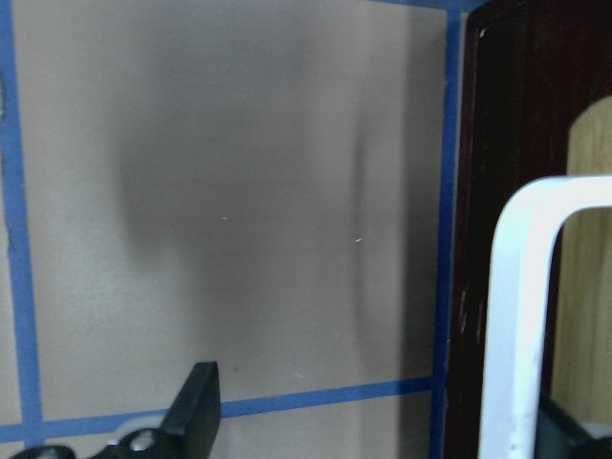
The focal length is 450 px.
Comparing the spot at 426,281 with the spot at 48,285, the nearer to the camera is the spot at 48,285.
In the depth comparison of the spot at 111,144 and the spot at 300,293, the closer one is the spot at 111,144.
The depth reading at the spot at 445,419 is 30 cm.
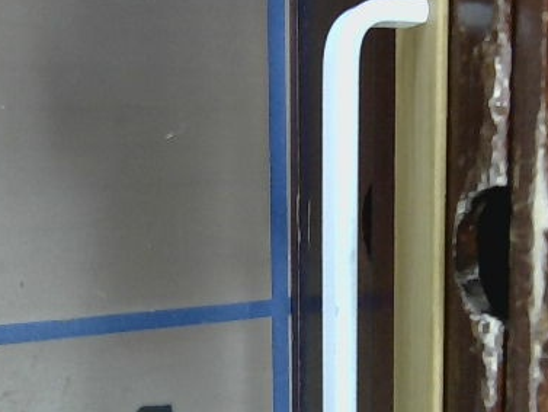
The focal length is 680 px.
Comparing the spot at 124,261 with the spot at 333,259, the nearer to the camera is the spot at 333,259.
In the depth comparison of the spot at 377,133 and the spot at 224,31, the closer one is the spot at 377,133.
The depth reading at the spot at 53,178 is 35 cm.
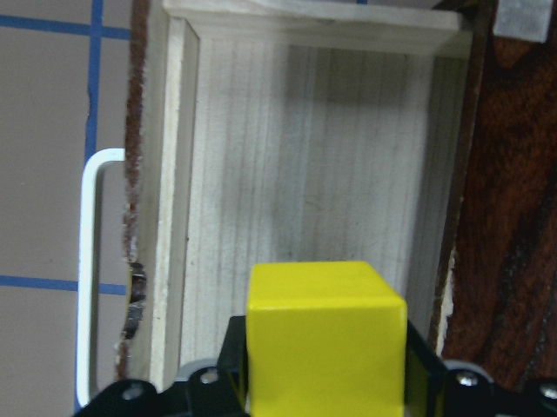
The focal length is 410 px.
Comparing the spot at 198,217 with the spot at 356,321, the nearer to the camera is the spot at 356,321.
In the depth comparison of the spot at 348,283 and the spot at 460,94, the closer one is the spot at 348,283.
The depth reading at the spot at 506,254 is 19 cm.
